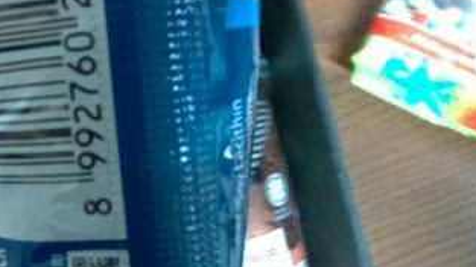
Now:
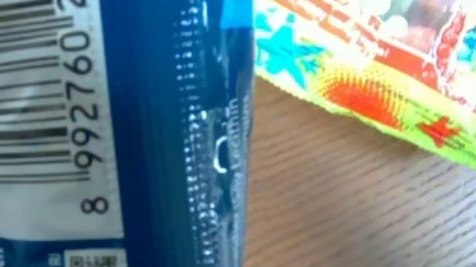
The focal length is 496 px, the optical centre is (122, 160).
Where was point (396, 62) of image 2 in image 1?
out of view
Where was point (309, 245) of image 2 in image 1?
[453, 252]
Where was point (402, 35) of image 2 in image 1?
out of view
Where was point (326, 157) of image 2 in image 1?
[465, 175]
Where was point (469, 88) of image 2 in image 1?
out of view
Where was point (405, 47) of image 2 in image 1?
out of view
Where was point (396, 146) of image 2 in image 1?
out of view
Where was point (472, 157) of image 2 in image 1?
out of view
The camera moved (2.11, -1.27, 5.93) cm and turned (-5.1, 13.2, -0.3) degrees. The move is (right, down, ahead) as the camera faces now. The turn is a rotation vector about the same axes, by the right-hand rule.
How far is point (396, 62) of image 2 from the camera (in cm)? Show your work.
Match in image 1: out of view, so can't triangulate
Estimated depth ≈ 18.3 cm
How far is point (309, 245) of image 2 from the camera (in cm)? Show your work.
Match in image 1: (453, 252)
Lens distortion: small
With the camera's turn undone = (453, 252) rotated by (5.1, -13.2, 0.3) degrees = (305, 200)
Parallax in y = 200 − 245 = -45 px
Pixels from centre = 200 − 160 = 40 px
Depth = (focal length × move down − pixels from centre × move ahead) / parallax = (496 × (-1.27) − 40 × 5.93) / (-45) = (-629.92 − 237.2) / (-45) = -867.12 / (-45) = 19.3 cm
